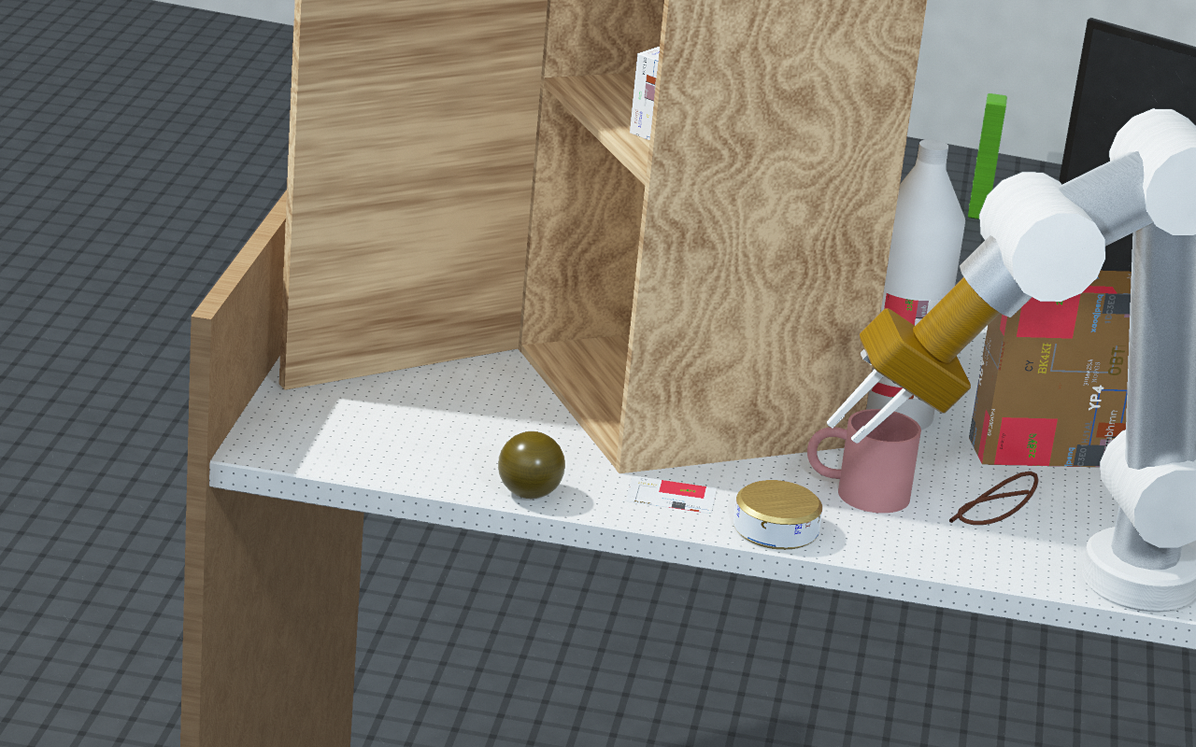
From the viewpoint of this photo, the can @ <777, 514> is 263 cm away.
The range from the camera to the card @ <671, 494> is 272 cm.
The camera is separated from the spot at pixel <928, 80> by 630 cm.
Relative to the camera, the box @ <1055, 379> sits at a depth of 280 cm.
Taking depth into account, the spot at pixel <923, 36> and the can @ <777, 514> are 379 cm apart.
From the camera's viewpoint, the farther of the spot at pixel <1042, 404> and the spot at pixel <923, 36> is the spot at pixel <923, 36>.
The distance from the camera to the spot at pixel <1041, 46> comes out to 619 cm.
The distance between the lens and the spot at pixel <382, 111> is 276 cm.
